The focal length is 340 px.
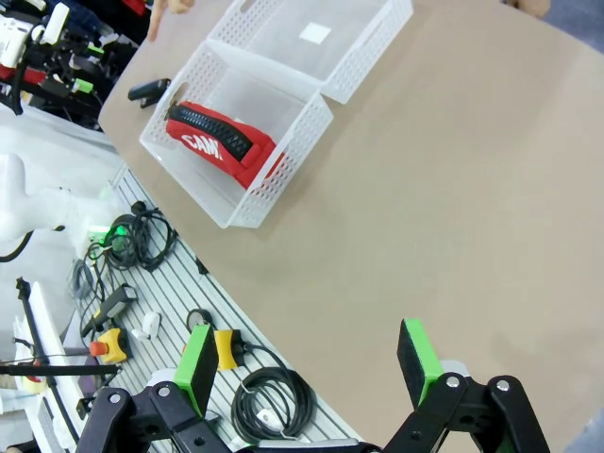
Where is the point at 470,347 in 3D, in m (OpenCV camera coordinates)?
(0.184, 0.125, 0.329)

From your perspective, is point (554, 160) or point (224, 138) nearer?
point (554, 160)

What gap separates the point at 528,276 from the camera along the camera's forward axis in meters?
0.312

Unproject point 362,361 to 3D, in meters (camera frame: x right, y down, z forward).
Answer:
(0.072, 0.153, 0.383)

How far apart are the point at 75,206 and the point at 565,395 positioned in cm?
106.7

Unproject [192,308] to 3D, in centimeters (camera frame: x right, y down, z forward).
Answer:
(-23.7, 16.2, 70.3)

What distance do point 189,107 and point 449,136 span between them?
359mm

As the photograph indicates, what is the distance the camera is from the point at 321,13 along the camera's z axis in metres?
0.501

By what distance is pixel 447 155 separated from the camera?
1.232 ft

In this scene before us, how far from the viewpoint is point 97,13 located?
1249mm

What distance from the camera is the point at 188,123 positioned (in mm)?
448

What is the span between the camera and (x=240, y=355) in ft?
2.016

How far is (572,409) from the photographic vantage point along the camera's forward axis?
0.254m

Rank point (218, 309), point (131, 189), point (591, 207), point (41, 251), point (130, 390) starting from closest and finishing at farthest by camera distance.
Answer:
point (591, 207)
point (218, 309)
point (130, 390)
point (131, 189)
point (41, 251)

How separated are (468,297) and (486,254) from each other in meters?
0.051

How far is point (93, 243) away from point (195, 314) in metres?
0.404

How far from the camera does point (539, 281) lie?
0.305 m

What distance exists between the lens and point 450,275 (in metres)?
0.354

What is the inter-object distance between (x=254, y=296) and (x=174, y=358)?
14.92 inches

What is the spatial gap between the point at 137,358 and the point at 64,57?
0.713 metres

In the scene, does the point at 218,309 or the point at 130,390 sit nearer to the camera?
the point at 218,309

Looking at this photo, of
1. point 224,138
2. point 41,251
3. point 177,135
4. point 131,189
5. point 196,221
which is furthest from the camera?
point 41,251

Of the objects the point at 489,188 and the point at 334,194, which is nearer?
the point at 489,188
